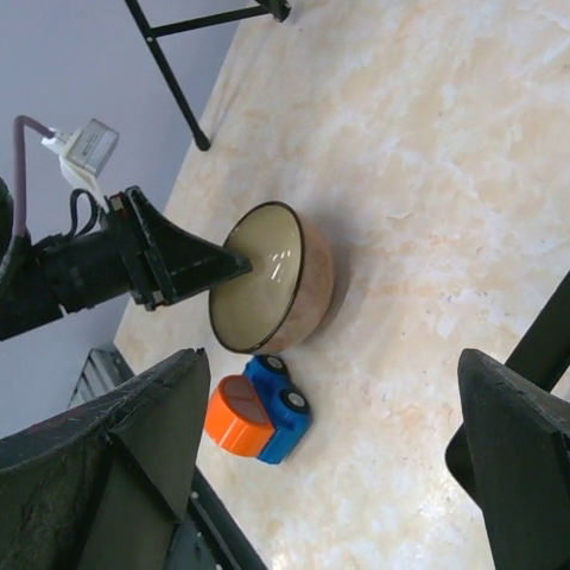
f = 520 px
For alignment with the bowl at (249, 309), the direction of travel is left.
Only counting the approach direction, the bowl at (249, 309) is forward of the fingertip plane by 8 in.
